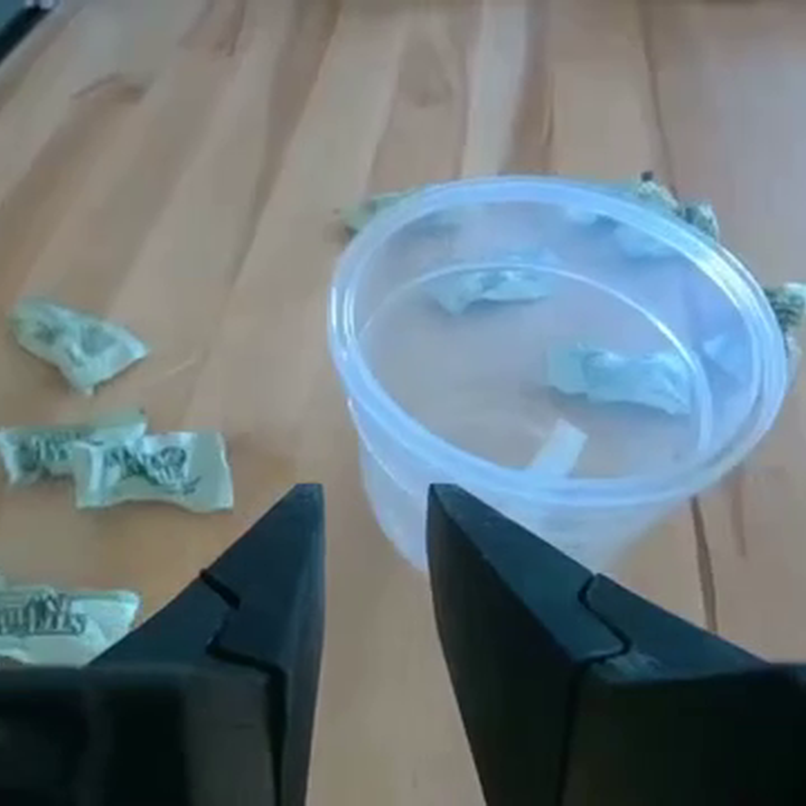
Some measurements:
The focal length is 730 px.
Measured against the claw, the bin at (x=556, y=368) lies right.
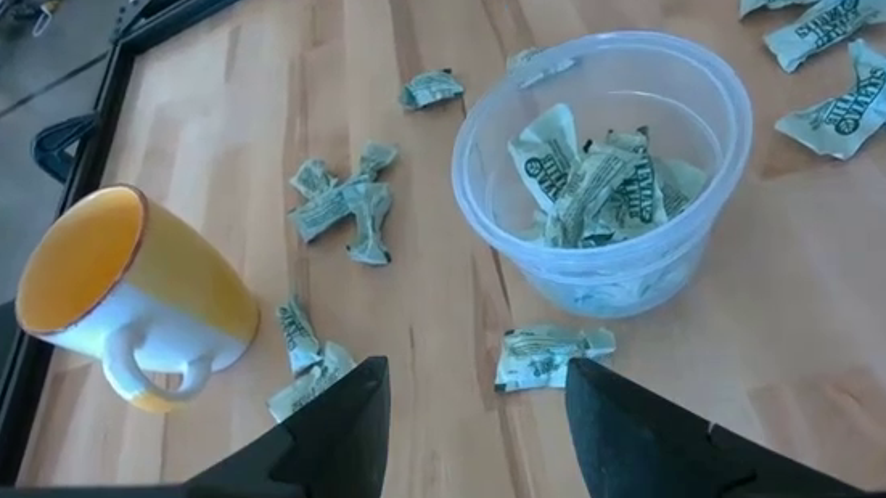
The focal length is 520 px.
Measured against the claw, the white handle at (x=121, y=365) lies left.
